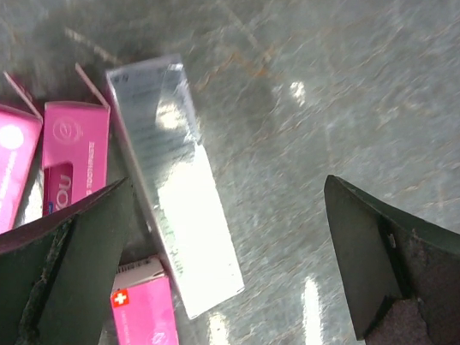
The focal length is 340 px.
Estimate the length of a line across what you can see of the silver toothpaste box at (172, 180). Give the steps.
Real span ≈ 16.7 cm
Edge pixels: (139, 62), (208, 309)
Apparent span = √((208 − 139)² + (309 − 62)²) = 256 px
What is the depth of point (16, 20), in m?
0.193
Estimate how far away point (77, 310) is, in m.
0.096
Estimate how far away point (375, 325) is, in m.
0.097
